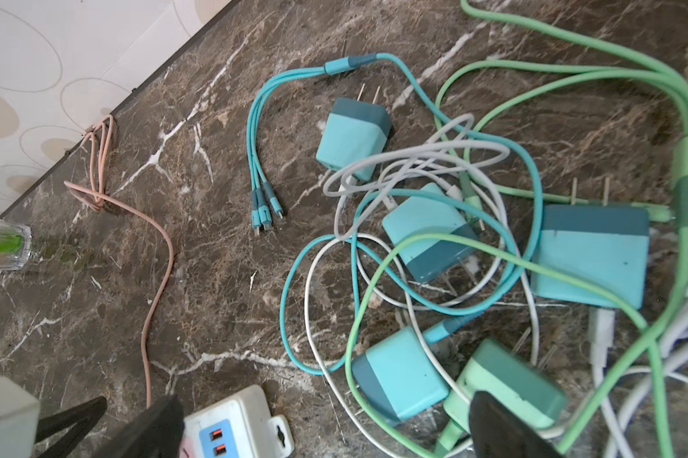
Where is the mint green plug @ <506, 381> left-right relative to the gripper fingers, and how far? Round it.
Right: 9 cm
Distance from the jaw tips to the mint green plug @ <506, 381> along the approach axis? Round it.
4 cm
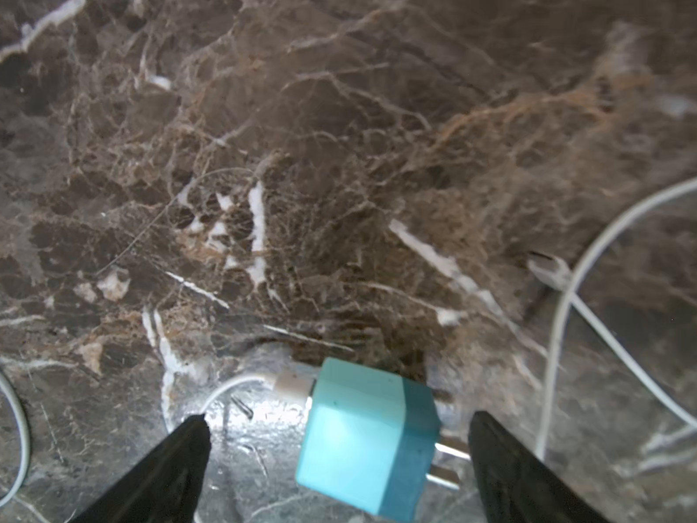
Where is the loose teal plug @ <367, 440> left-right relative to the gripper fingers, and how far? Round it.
Right: 1 cm
